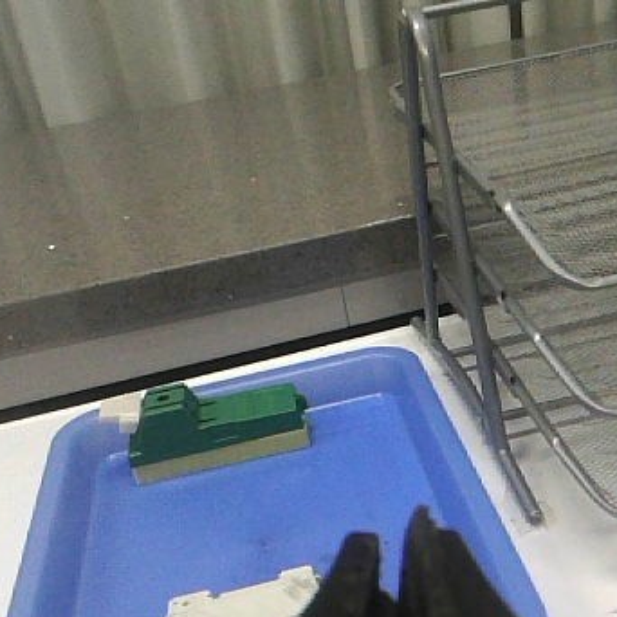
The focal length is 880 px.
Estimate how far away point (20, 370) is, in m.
0.693
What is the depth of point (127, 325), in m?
0.695
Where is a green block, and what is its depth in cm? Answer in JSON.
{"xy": [184, 433], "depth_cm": 58.7}
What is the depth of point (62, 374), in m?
0.703
